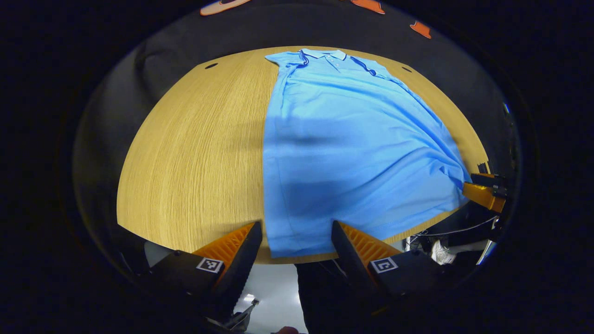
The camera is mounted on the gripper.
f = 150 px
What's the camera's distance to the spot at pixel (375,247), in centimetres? approximately 9.0 cm
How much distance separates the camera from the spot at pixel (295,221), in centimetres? approximately 15.0 cm
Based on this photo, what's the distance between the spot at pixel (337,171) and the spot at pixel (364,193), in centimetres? approximately 4.5 cm
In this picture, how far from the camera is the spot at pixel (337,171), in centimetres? approximately 17.0 cm
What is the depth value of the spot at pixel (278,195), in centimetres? approximately 16.2 cm
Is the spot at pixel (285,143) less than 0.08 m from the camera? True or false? false
